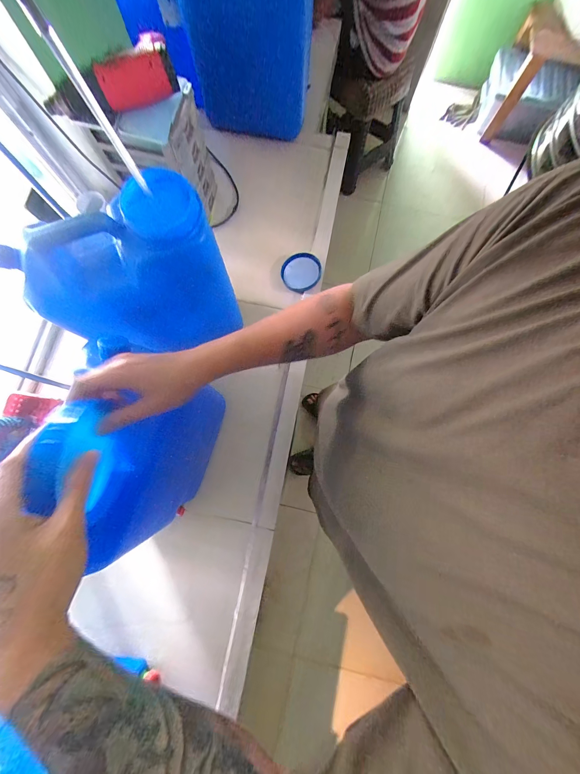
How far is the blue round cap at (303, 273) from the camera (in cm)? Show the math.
Endpoints: (280, 273), (321, 273)
True size ~ 12.6 cm
Size in the image = 321 - 280 = 41 px
Focal length ~ 290 px
Depth = focal length * true size / size in the image = 290 * 12.6 / 41 = 89.1 cm
